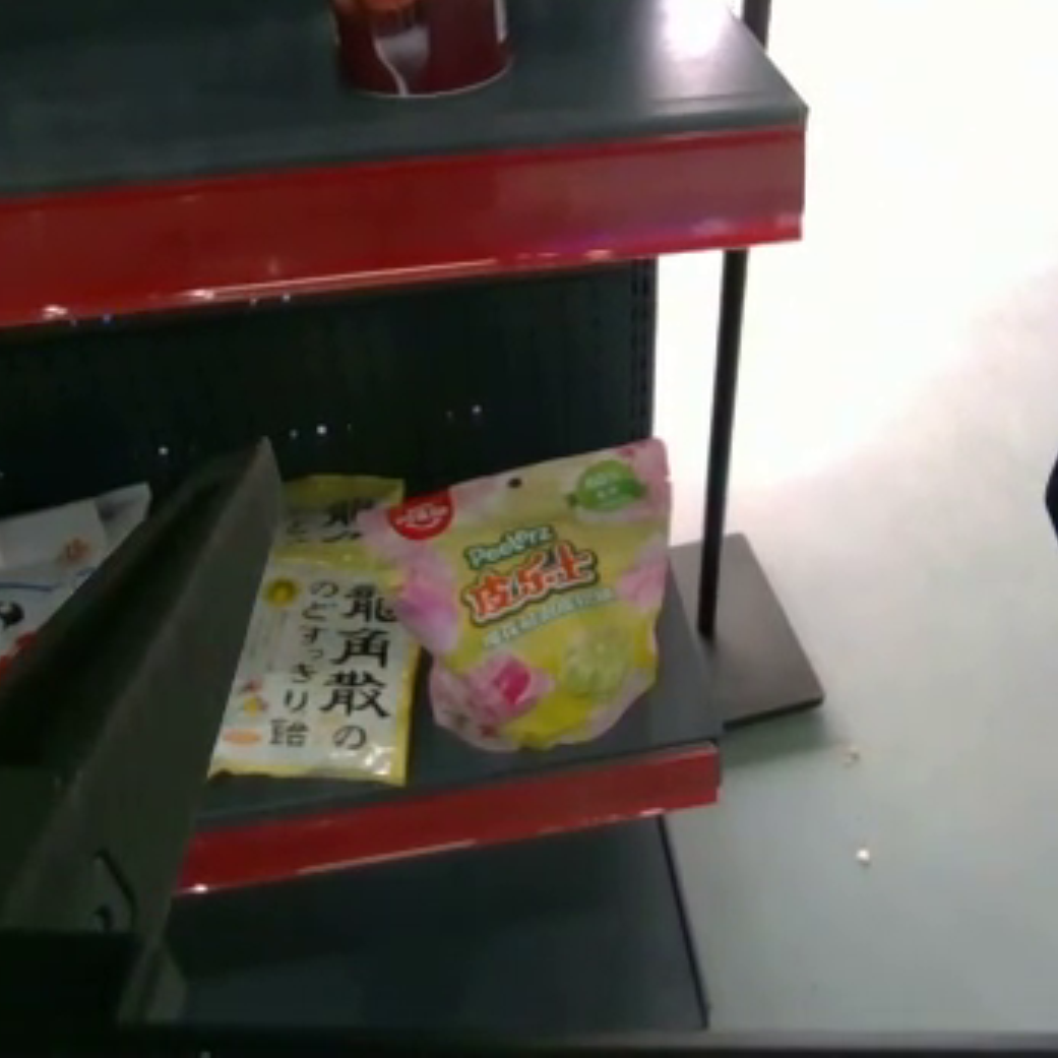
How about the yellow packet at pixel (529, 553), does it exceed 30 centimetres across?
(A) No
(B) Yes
A
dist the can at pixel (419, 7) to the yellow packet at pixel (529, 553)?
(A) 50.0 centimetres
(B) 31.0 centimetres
B
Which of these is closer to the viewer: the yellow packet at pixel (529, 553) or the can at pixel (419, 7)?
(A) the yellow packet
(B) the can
B
